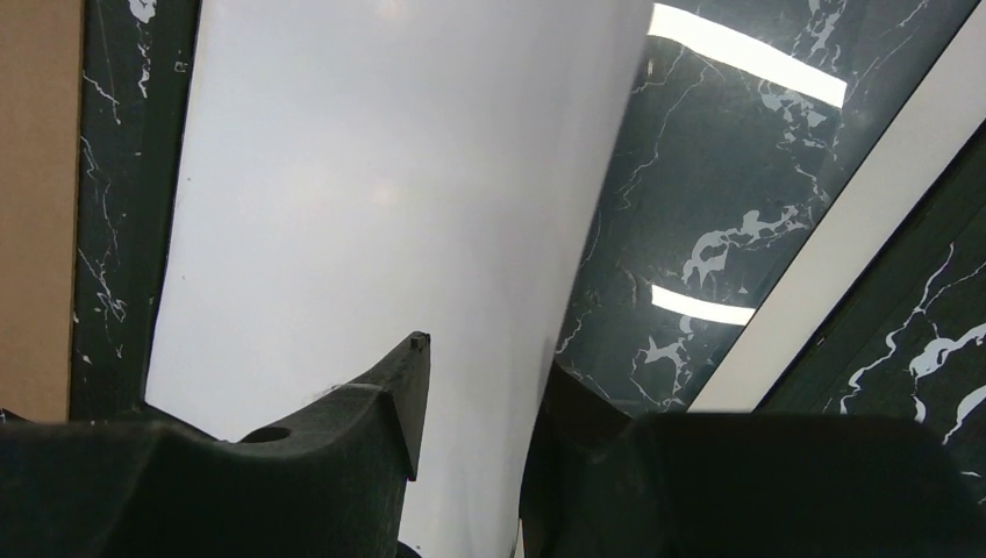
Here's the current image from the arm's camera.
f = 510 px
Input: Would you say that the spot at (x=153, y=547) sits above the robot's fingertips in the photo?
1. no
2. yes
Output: 1
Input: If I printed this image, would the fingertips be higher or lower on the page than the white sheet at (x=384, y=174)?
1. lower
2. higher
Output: 1
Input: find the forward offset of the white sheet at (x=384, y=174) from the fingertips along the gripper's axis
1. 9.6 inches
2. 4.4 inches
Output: 2
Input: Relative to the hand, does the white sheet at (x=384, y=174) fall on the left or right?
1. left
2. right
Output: 1
